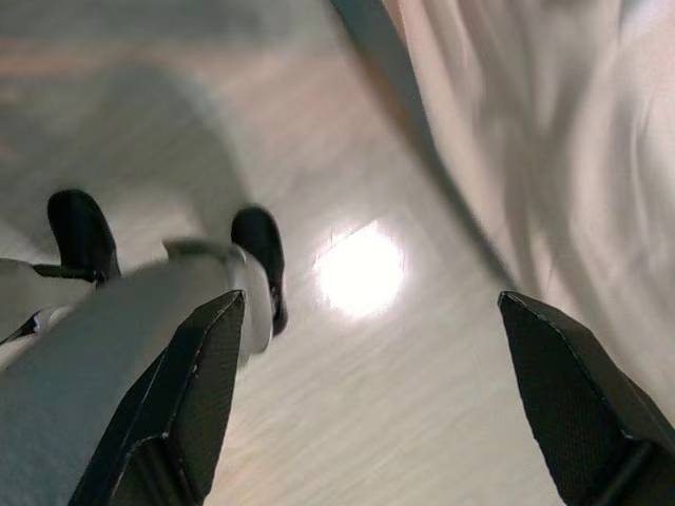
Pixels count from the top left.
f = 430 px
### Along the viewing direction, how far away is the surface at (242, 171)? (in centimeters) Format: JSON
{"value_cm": 60.6}

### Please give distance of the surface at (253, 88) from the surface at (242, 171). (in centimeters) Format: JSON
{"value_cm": 11.4}

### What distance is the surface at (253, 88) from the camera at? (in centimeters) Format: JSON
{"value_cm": 58.1}

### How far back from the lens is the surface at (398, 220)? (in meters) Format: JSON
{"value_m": 0.632}

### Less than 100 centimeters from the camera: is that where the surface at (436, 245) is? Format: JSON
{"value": true}

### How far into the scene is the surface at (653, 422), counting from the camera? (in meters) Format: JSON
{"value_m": 0.068}

